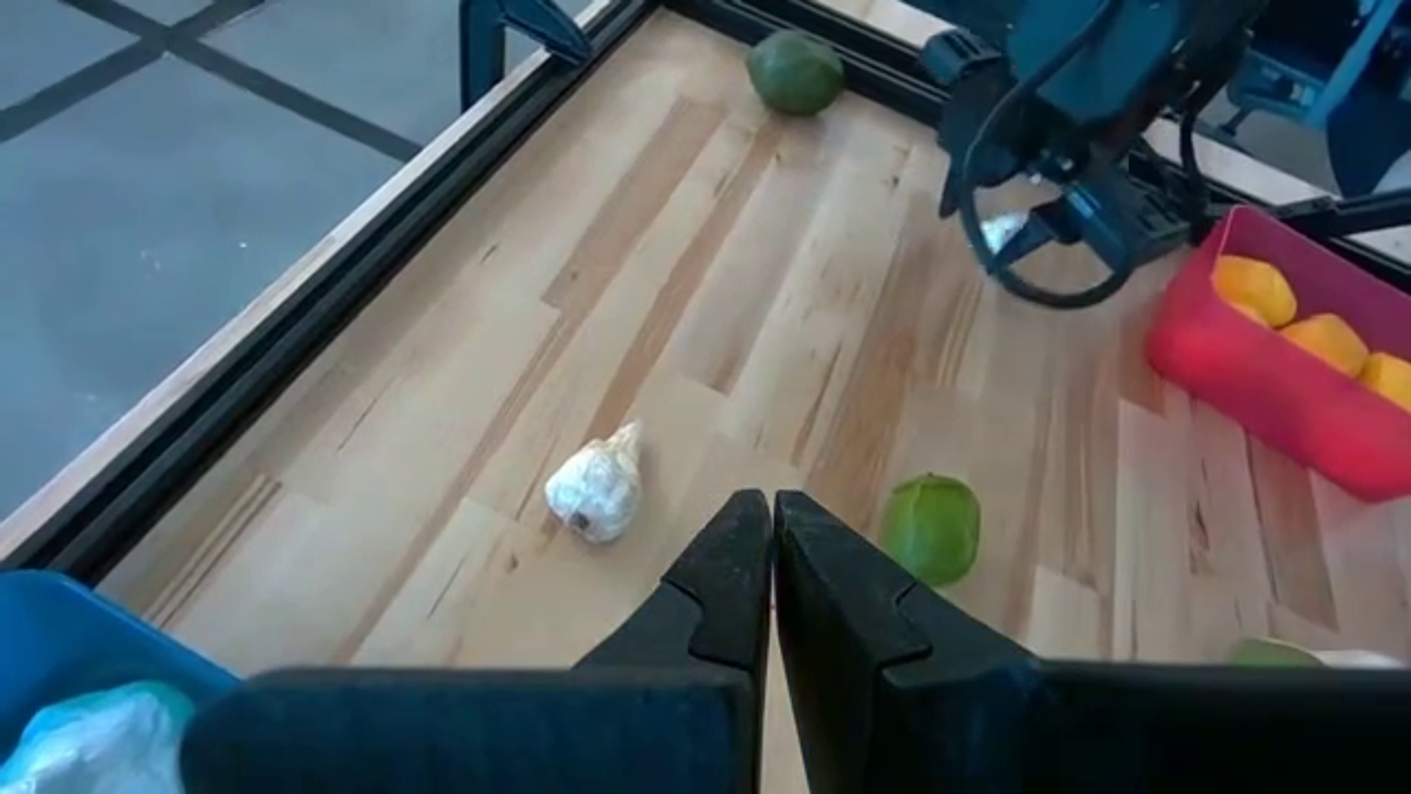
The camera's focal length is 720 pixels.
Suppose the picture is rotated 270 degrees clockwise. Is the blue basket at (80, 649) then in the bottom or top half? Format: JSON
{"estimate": "bottom"}

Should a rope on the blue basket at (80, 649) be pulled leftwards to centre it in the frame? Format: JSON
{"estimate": "no"}

